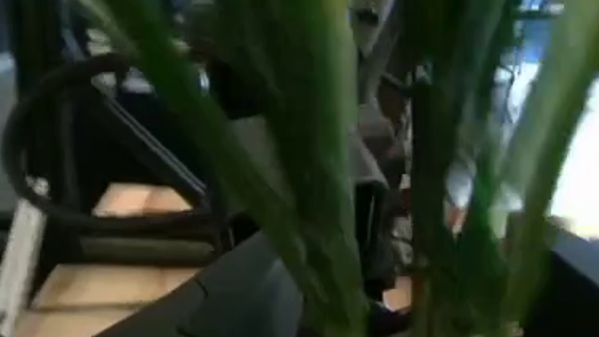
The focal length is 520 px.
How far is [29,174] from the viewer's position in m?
0.571

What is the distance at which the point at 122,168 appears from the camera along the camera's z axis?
82.1 cm

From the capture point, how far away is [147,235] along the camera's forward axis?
2.136ft

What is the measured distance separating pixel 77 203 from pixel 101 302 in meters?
0.113

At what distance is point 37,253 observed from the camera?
565 millimetres

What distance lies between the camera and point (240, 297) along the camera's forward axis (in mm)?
71

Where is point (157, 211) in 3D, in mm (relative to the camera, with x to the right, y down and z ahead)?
(-182, 55, 709)

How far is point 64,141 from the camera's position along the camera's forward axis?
1.825 ft

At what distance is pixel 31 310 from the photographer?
0.551 metres

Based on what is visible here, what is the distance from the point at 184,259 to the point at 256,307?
56.7 cm

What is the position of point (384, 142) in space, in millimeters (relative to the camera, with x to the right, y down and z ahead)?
(25, -8, 150)

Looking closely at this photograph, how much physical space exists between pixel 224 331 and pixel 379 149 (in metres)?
0.095

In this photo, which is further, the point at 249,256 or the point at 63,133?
the point at 63,133

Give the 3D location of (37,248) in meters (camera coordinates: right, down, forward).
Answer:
(-0.261, 0.080, 0.564)

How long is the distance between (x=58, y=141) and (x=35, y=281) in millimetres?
153

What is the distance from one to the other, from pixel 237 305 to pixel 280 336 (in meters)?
0.020

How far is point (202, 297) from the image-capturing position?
0.234ft

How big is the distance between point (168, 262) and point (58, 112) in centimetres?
20.1

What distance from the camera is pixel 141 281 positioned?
0.595m
